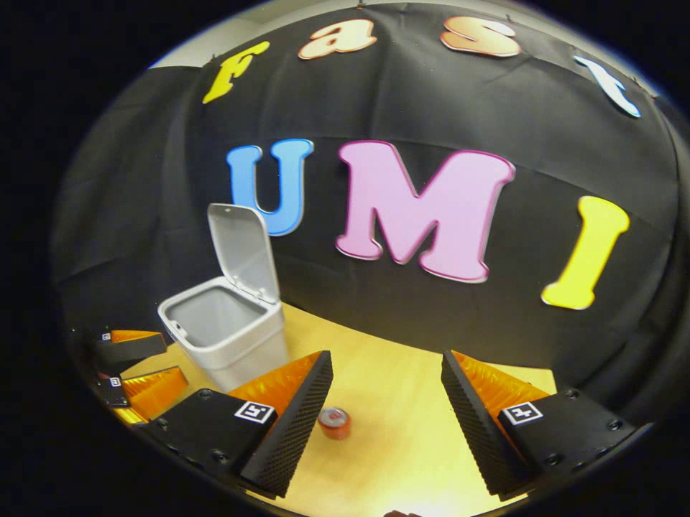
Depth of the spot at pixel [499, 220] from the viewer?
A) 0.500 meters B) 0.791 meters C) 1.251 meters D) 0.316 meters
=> D
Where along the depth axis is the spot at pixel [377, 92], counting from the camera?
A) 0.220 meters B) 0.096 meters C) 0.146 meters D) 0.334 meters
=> D
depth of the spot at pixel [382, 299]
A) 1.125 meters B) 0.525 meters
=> B
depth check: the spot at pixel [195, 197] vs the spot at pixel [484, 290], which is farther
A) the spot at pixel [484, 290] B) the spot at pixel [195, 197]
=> B
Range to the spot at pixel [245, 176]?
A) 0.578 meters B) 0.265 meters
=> A
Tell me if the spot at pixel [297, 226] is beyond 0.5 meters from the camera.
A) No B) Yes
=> B
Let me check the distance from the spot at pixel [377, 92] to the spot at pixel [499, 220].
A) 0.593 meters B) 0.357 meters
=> B
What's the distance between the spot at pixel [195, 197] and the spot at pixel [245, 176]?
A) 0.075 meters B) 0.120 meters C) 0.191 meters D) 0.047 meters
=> C
